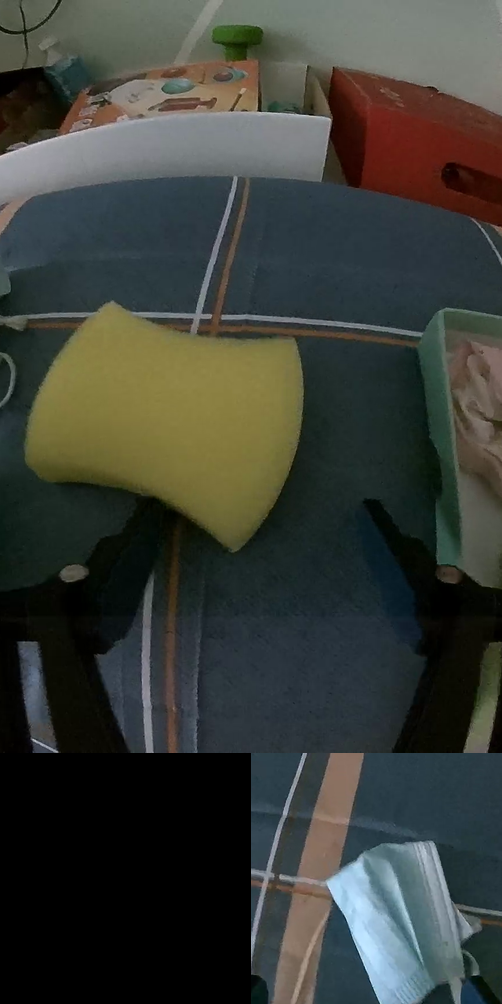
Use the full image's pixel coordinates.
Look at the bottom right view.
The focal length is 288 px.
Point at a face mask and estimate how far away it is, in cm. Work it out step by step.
Location: (401, 927)
Edge pixels: (374, 848), (435, 987)
Size in the image = sqrt((435 - 374)**2 + (987 - 848)**2) = 152 px
Real size ~ 8.2 cm
Distance from the camera = focal length * real size / size in the image = 288 * 8.2 / 152 = 15.5 cm
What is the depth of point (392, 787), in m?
0.20
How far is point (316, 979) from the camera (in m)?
0.17
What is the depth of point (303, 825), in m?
0.19
